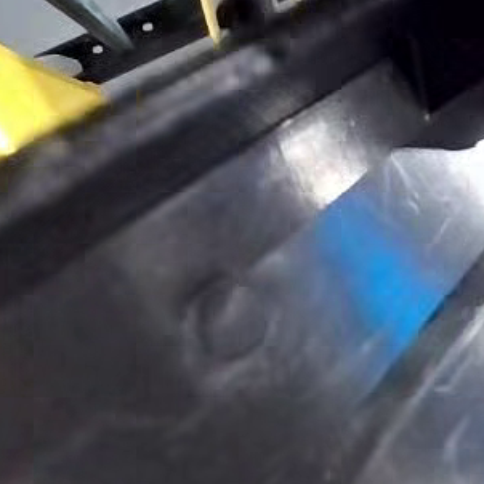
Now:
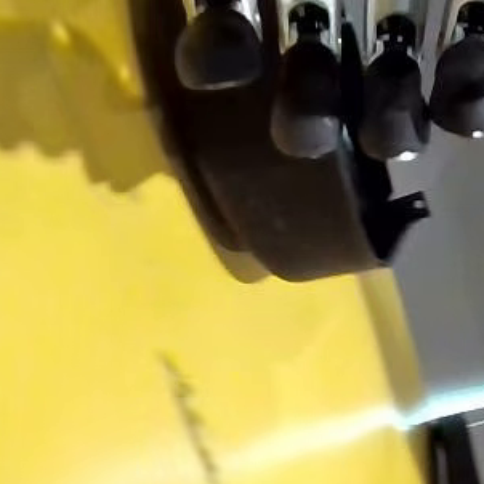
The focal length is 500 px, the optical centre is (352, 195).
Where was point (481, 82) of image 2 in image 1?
moved
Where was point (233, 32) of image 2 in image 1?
moved
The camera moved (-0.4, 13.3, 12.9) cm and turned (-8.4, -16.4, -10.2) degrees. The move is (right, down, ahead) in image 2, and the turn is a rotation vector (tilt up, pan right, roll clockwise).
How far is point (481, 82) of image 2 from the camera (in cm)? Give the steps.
In image 1: it moved, so can't triangulate
Estimated depth ≈ 10.4 cm
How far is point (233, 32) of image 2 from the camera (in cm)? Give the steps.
In image 1: it moved, so can't triangulate
Estimated depth ≈ 9.8 cm
